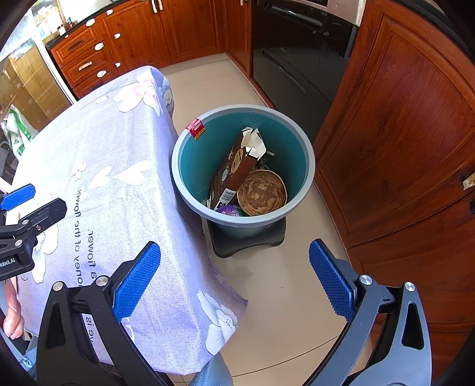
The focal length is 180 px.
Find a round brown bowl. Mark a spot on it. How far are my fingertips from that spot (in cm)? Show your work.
Where the fingertips would meet: pixel (236, 241), depth ≈ 12.9 cm
Round brown bowl: pixel (262, 193), depth ≈ 39.4 cm
Ahead = object depth - fingertip depth = 39.4 - 12.9 = 26.5 cm
Right of the fingertips ≈ 5.8 cm
Down from the fingertips ≈ -3.2 cm
Straight-line distance = sqrt(ahead^2 + right^2 + down^2) = sqrt(26.5^2 + 5.8^2 + (-3.2)^2) = 27.3 cm
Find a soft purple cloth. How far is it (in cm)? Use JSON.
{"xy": [119, 190], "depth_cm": 20.7}
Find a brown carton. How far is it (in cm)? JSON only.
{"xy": [234, 172], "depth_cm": 33.2}
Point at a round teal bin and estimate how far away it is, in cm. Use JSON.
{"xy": [297, 131], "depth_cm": 30.2}
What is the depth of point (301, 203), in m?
0.703
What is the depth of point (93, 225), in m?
0.188
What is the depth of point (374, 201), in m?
0.366
